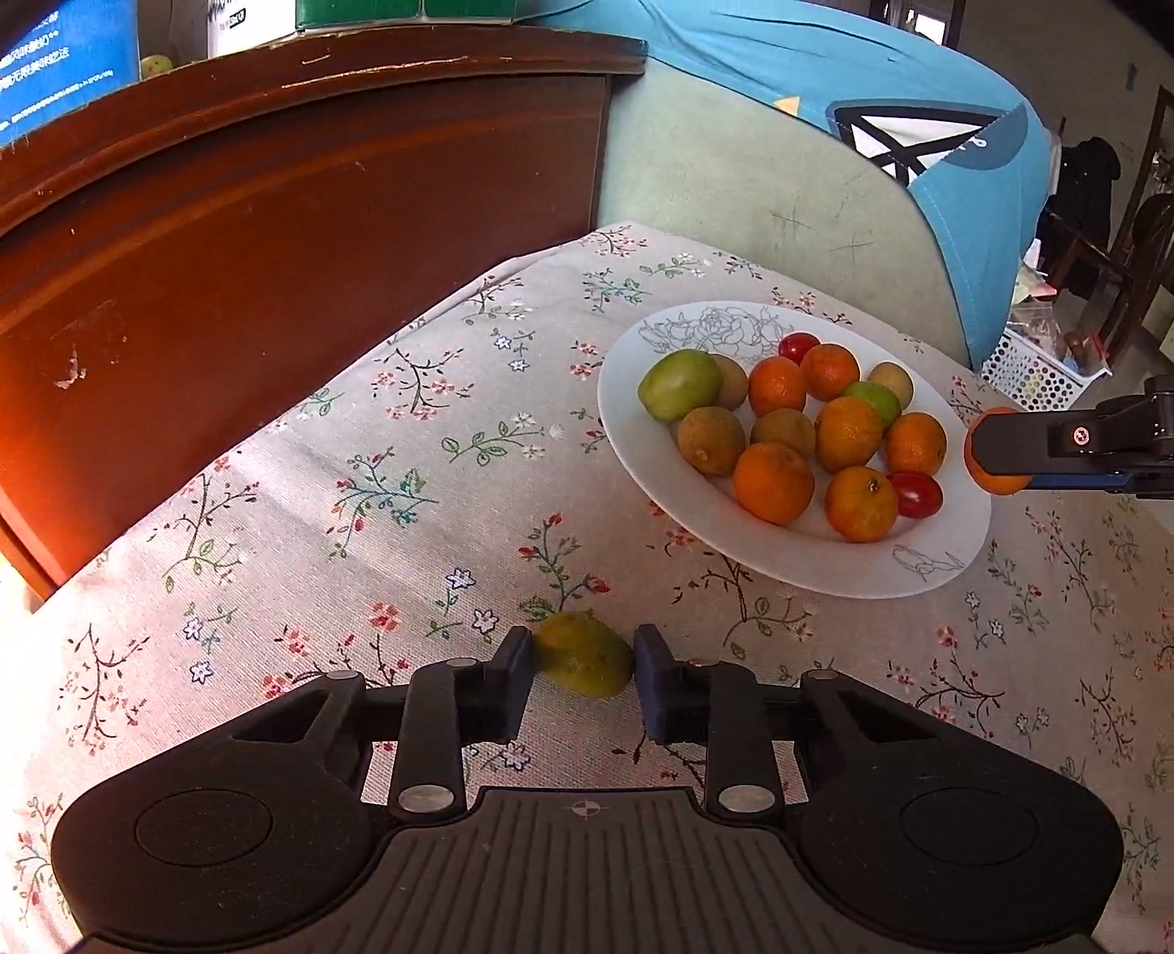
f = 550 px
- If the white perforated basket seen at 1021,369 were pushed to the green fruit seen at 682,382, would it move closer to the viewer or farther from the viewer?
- closer
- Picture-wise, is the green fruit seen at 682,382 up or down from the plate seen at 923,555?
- up
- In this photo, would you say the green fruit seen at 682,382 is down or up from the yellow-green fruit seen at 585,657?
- up
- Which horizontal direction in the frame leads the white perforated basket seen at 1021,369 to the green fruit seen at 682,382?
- left
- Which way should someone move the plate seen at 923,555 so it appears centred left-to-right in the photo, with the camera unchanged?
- left
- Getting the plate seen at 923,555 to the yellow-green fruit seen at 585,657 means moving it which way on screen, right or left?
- left
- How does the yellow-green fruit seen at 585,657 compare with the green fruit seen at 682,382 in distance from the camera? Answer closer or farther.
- closer
